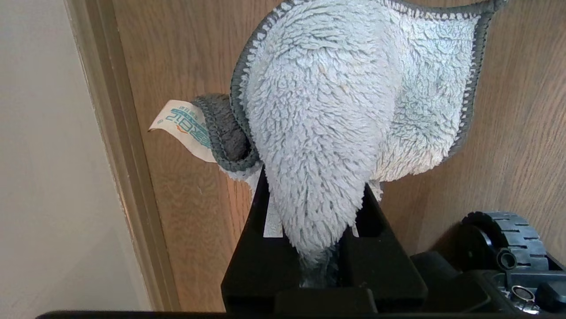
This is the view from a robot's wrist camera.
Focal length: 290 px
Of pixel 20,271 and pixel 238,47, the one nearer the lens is pixel 20,271.
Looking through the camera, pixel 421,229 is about twenty-two inches away.
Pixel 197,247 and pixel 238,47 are fifteen inches apart.
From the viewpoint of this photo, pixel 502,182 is twenty inches away.
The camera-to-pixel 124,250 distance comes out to nineteen inches.
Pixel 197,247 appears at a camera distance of twenty-three inches.
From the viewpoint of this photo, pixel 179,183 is twenty inches away.
